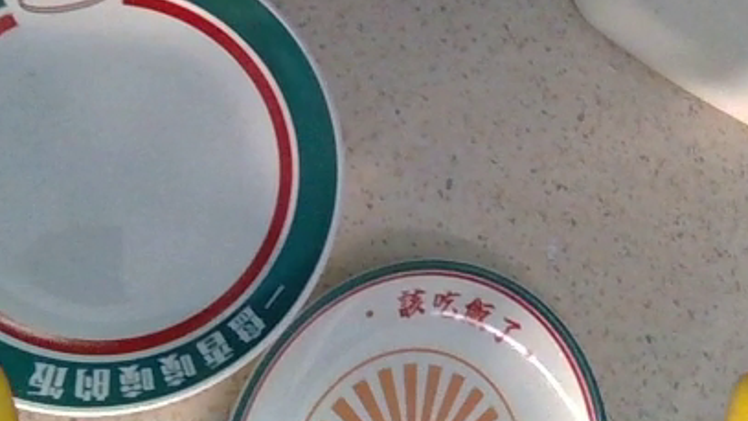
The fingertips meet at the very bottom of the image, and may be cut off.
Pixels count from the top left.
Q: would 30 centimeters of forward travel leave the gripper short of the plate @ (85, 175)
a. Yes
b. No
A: b
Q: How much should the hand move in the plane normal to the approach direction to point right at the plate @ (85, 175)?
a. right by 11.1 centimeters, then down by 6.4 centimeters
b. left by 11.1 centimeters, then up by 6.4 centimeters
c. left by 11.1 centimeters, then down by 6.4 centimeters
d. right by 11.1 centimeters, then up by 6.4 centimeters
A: c
